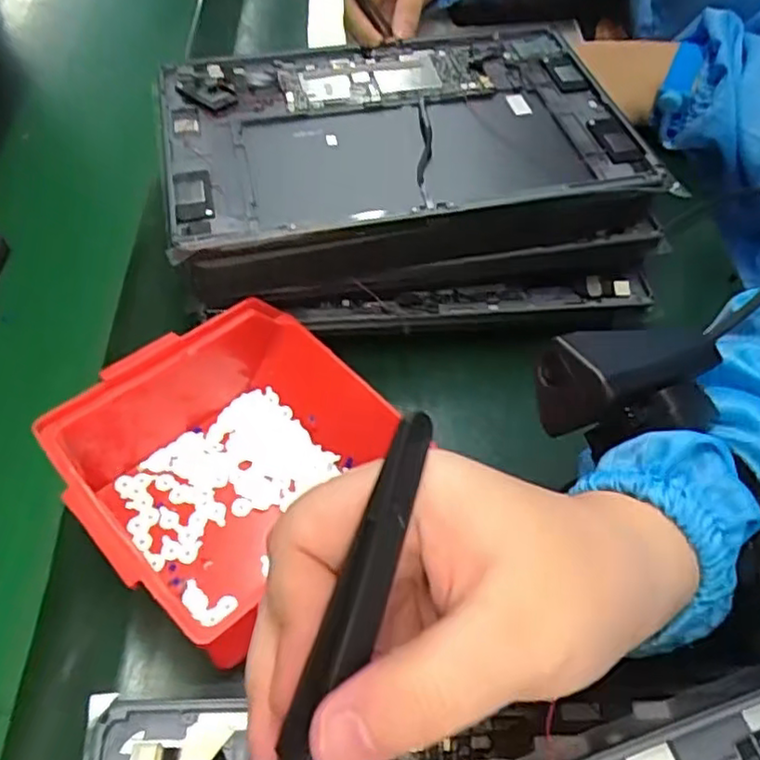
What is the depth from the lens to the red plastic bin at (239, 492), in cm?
30.2
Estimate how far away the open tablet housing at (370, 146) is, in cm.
37.1
